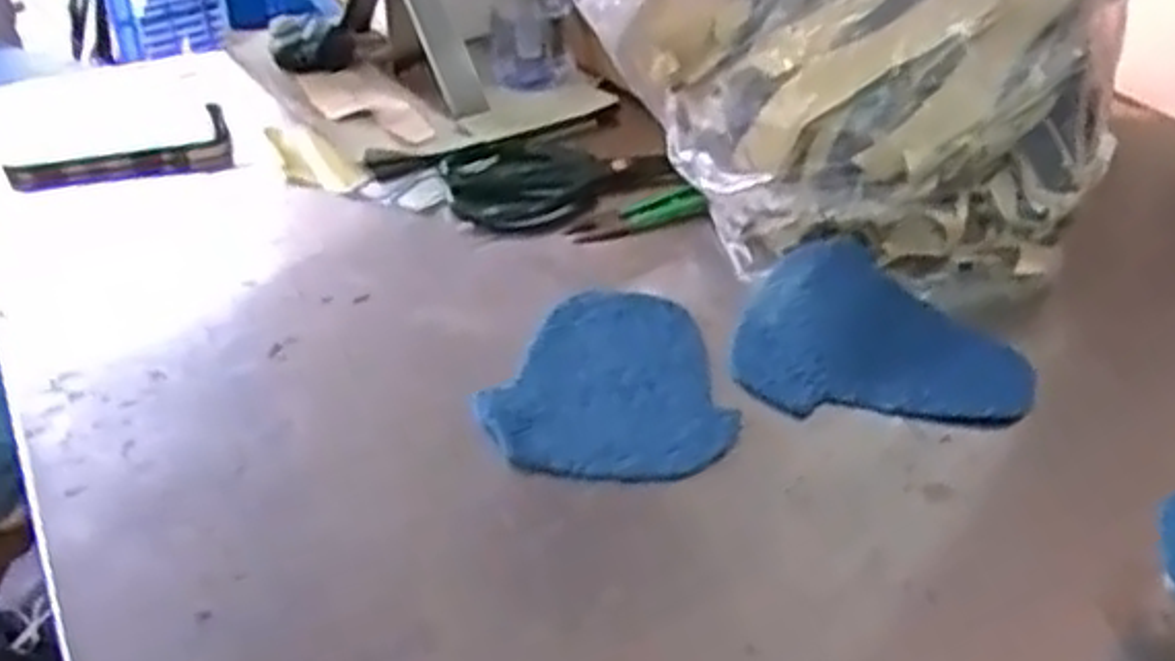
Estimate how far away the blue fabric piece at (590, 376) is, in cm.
63.5
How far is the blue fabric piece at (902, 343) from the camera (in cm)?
65.6
